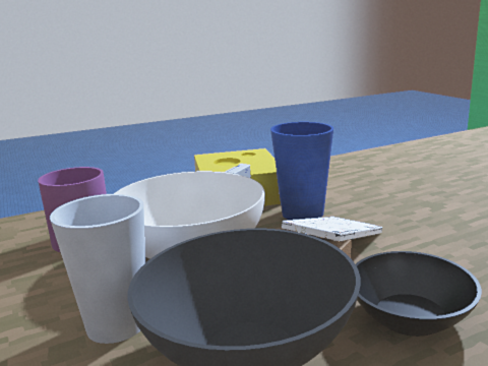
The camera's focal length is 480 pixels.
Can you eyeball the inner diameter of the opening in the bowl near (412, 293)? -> 4 inches
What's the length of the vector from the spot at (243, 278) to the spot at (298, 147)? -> 8 inches
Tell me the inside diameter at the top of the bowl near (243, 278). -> 6 inches
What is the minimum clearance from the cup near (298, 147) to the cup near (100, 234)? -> 8 inches
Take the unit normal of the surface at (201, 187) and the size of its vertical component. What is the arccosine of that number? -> 74 degrees
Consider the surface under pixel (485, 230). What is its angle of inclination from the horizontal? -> 0 degrees
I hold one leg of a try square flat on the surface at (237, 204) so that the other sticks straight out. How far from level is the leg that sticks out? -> 32 degrees
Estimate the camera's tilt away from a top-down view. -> 71 degrees
